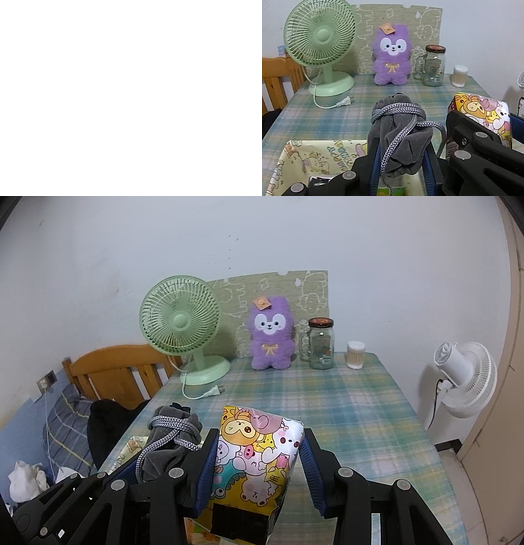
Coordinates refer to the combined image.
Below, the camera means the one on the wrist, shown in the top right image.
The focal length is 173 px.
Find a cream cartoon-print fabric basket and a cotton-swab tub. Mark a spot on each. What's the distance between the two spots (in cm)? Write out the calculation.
Cream cartoon-print fabric basket: pixel (300, 163), depth ≈ 23.8 cm
Cotton-swab tub: pixel (459, 76), depth ≈ 61.5 cm
Offset across the image ≈ 43.1 cm
Depth offset = 61.5 - 23.8 = 37.7 cm
Total distance = √(offset across the image² + depth offset²) = √(43.1² + 37.7²) = 57.3 cm
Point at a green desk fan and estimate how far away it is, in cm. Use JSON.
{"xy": [320, 43], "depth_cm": 41.0}
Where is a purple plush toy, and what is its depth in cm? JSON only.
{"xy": [391, 55], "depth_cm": 57.7}
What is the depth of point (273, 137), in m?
0.354
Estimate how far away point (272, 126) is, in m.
0.390
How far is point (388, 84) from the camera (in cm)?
62.7
